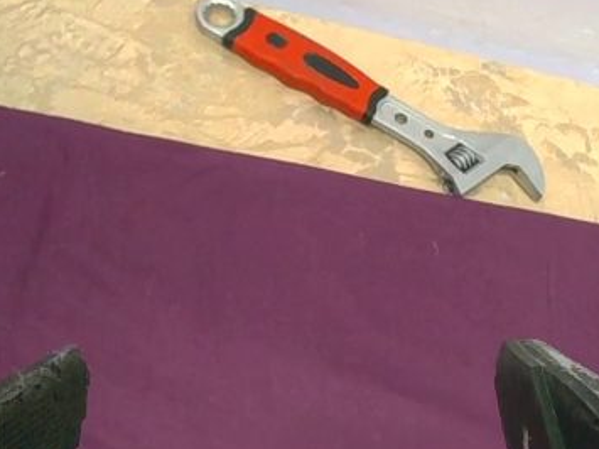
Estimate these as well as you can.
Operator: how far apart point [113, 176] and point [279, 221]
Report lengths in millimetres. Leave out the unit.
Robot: 99
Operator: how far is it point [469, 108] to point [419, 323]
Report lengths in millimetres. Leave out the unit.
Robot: 164
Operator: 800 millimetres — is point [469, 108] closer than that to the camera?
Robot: yes
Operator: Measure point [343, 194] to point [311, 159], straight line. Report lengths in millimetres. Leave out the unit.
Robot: 32
